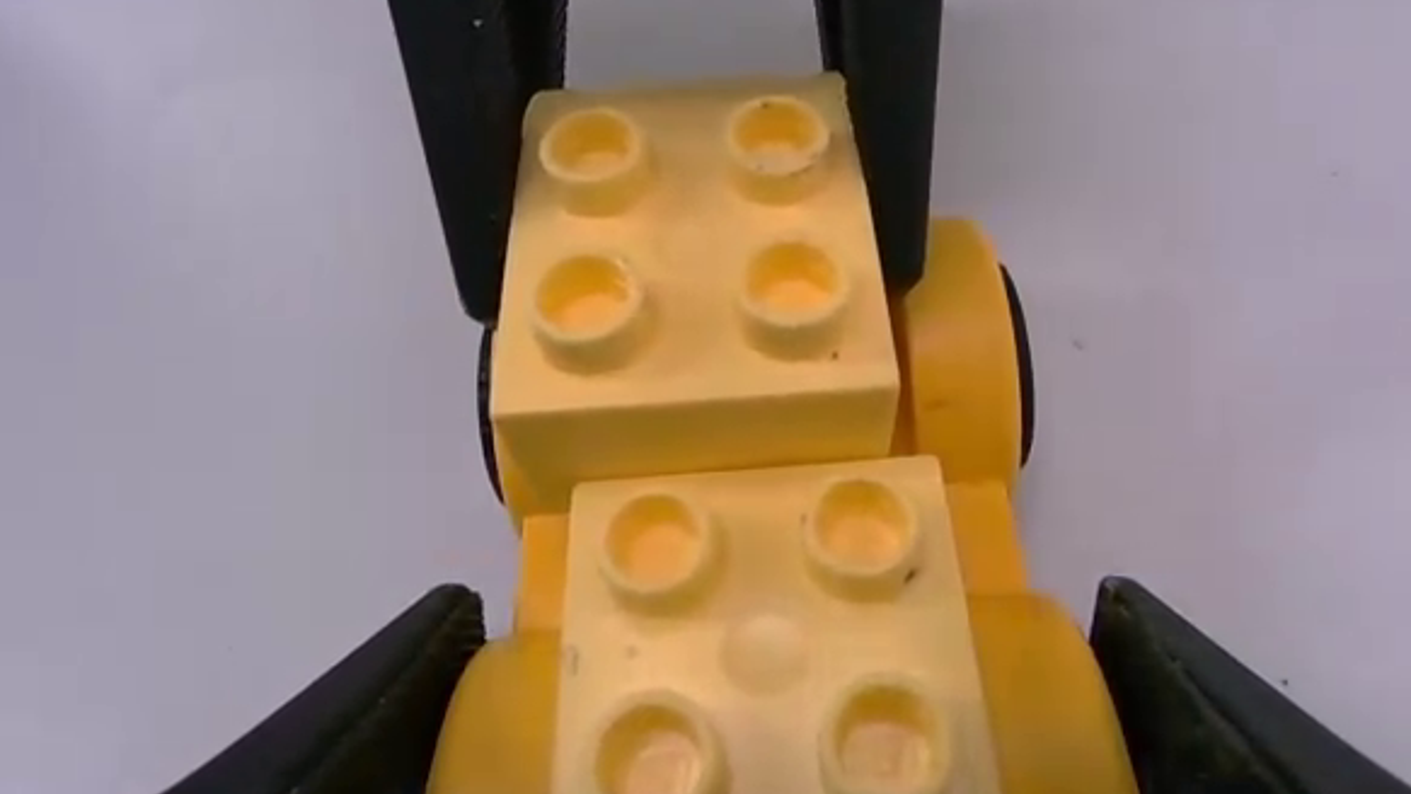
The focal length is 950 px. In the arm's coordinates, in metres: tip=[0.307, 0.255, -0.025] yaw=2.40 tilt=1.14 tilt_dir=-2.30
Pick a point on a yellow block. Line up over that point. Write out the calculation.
Yellow block: pixel (1068, 785)
Spot straight below the gripper: (784, 637)
Error right in the image ≈ 0.022 m
Error up in the image ≈ -0.017 m
Image right, in the arm's axes = (cos(yaw), sin(yaw)) = (cos(2.40), sin(2.40)) = (-0.737, 0.675)
Image up, in the arm's axes = (-sin(yaw), cos(yaw)) = (-0.675, -0.737)
Move = error right · image right + error up · image up = 0.022 · (-0.737, 0.675) + (-0.017) · (-0.675, -0.737) = (-0.005, 0.027) m
New position = tip + move = (0.307, 0.255) + (-0.005, 0.027) = (0.302, 0.282) m
Distance to move = √((-0.005)² + 0.027²) = 0.027 m
Lined up before the move (within 0.02 m)? 0.027 ≥ 0.02, so no
